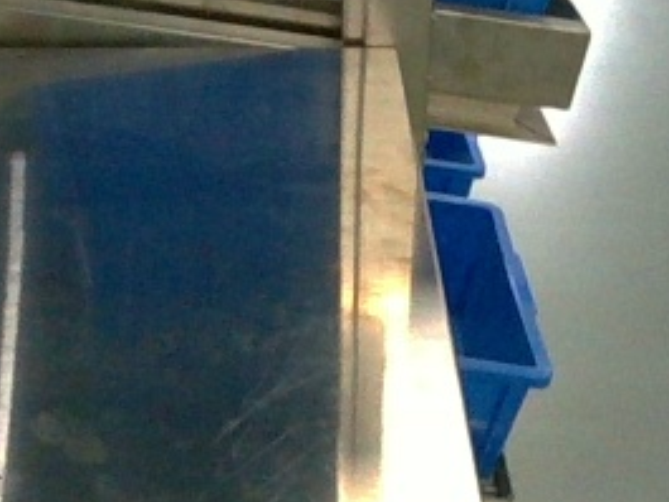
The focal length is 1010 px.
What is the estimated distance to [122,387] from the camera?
1.374 feet

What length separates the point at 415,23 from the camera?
72.9 cm

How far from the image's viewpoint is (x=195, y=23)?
0.752 m

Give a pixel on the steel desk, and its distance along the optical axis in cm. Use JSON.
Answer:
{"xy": [160, 414], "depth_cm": 40.4}

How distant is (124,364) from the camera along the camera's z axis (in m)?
0.430

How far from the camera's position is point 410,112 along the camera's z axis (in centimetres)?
74.8

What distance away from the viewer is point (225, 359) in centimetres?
43.6

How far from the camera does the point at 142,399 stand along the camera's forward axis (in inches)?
16.20

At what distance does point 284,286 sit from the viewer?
19.06 inches

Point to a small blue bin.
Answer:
(485, 314)

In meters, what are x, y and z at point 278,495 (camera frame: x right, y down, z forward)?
(-0.020, 0.089, 0.371)
